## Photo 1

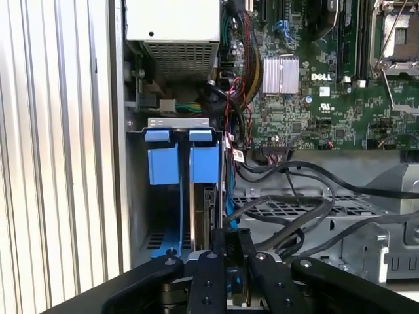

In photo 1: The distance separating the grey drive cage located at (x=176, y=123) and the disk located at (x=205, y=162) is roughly 3.6cm.
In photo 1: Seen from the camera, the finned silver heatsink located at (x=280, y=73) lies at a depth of 31.5cm.
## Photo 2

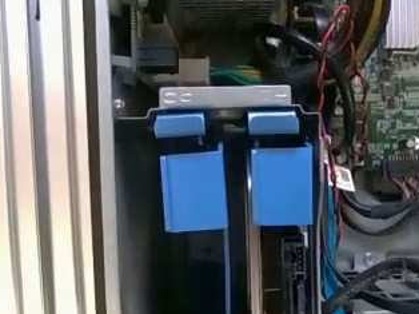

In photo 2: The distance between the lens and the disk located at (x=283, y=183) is 17.7cm.
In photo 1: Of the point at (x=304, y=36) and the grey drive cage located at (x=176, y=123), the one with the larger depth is the point at (x=304, y=36).
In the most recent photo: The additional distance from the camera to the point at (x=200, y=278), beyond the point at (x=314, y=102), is 5.3cm.
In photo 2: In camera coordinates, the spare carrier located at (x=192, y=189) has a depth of 17.8cm.
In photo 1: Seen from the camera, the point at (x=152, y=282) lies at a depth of 9.3cm.
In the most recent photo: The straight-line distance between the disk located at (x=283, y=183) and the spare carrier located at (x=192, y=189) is 3.0cm.
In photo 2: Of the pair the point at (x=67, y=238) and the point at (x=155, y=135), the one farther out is the point at (x=67, y=238).
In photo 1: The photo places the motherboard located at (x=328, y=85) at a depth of 32.7cm.
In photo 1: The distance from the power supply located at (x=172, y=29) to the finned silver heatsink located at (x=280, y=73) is 18.4cm.
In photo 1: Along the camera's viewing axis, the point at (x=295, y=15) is 31.5cm out.
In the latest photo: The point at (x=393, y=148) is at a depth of 31.2cm.
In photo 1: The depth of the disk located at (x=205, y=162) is 19.0cm.
